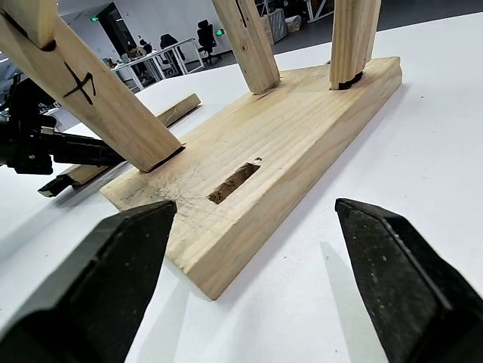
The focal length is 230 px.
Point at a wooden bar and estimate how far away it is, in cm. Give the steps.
Pixel: (238, 15)
Opposite edges: (233, 48), (265, 35)
Size in pixels = sqrt((265 - 233)^2 + (48 - 35)^2) = 35 px
Real size ≈ 3.4 cm
Distance from the camera = focal length * real size / size in pixels = 230 * 3.4 / 35 = 22.3 cm
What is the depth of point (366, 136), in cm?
16.6
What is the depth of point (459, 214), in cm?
10.1
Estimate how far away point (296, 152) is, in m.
0.14
